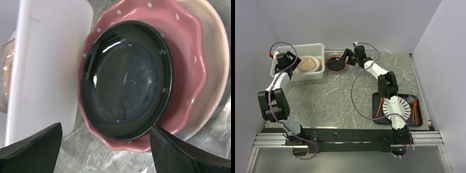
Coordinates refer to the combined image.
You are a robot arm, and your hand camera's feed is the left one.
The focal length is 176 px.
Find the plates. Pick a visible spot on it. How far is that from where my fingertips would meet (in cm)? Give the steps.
Where the fingertips would meet: at (104, 127), depth ~ 14.9 cm
Plates: at (127, 80), depth ~ 22.7 cm
Ahead = object depth - fingertip depth = 22.7 - 14.9 = 7.8 cm
Right of the fingertips ~ 2.7 cm
Down from the fingertips ~ -5.2 cm
Total distance = sqrt(ahead**2 + right**2 + down**2) = sqrt(7.8**2 + 2.7**2 + (-5.2)**2) = 9.8 cm
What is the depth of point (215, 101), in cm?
16.7
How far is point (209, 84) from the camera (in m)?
0.171
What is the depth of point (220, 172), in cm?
5.1
